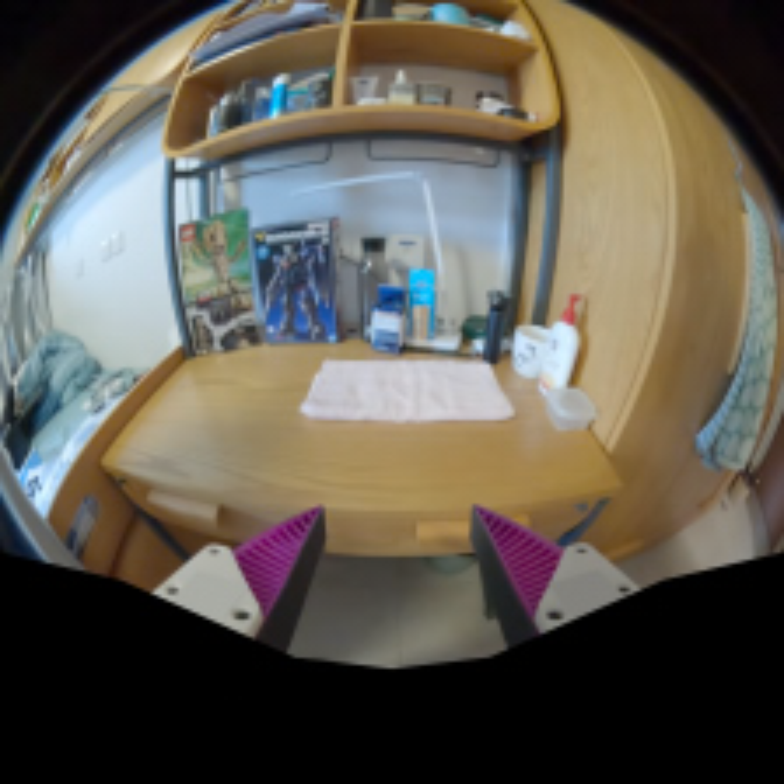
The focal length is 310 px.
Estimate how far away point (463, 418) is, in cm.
48.9
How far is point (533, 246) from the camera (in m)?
0.66
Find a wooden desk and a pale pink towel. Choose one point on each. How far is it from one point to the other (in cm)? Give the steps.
Wooden desk: at (246, 449), depth: about 42.7 cm
Pale pink towel: at (407, 393), depth: about 54.8 cm
Offset in the image plane: about 26.5 cm
Depth offset = 54.8 - 42.7 = 12.1 cm
Distance = sqrt(offset in the image plane^2 + depth offset^2) = sqrt(26.5^2 + 12.1^2) = 29.1 cm
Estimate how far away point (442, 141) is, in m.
0.51
